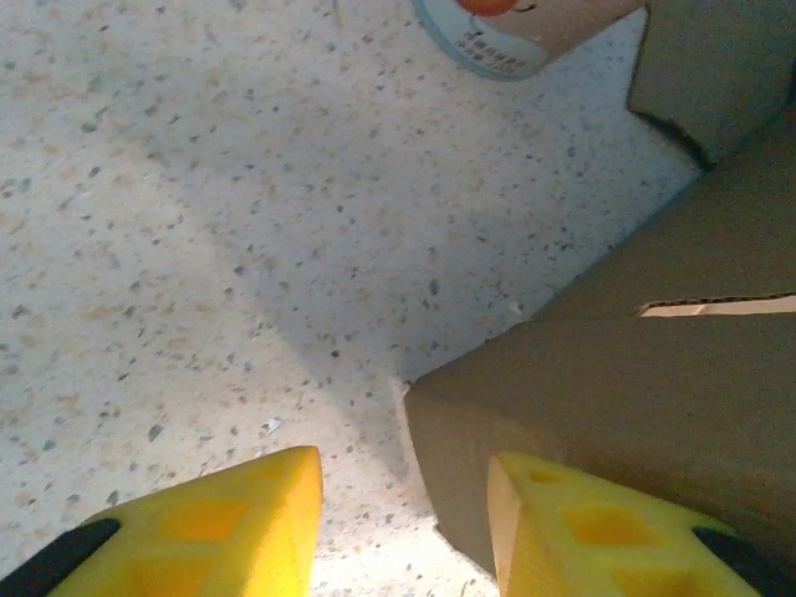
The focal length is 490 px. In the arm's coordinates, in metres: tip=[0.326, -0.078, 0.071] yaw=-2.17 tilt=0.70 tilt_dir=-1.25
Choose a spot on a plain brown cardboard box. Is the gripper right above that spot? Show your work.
Plain brown cardboard box: at (669, 407)
Going straight down, the gripper lands at: (315, 421)
Gap right in the picture ≈ 0.039 m
Gap up in the picture ≈ 0.014 m
Picture right, in the arm's axes = (cos(yaw), sin(yaw)) = (cos(-2.17), sin(-2.17)) = (-0.564, -0.826)
Picture up, in the arm's axes = (-sin(yaw), cos(yaw)) = (0.826, -0.564)
Move = gap right × picture right + gap up × picture up = 0.039 × (-0.564, -0.826) + 0.014 × (0.826, -0.564) = (-0.010, -0.040) m
New position = tip + move = (0.326, -0.078) + (-0.010, -0.040) = (0.316, -0.118) m
Distance to move = √((-0.010)² + (-0.040)²) = 0.041 m
Lined up (within 0.02 m)? 0.041 ≥ 0.02, so no
